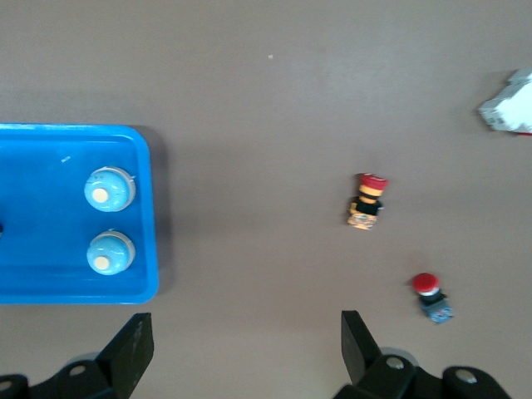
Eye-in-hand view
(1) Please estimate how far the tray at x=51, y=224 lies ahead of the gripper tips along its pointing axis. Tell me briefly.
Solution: Roughly 317 millimetres.
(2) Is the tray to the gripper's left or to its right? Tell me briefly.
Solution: Left for the tray.
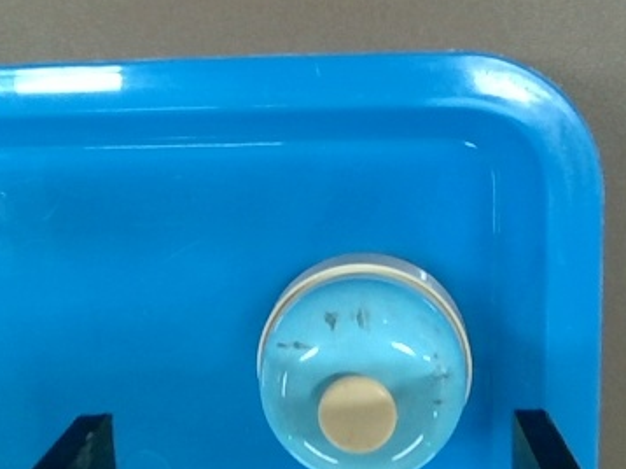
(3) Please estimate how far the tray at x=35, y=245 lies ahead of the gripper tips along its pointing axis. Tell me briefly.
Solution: Roughly 58 millimetres.
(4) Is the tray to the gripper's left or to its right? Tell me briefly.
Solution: Left for the tray.
